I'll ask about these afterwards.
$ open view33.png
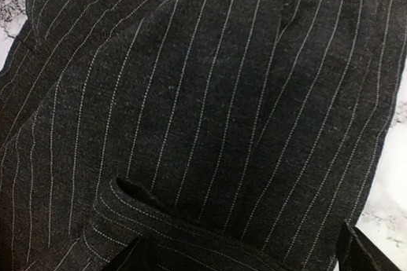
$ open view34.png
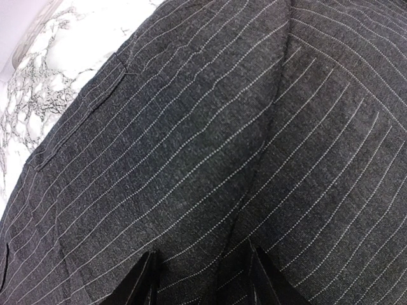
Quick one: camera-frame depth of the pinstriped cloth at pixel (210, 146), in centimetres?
About 9.8 cm.
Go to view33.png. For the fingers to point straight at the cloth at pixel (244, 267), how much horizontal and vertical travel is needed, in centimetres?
0.2 cm to the right, then 1.4 cm down.
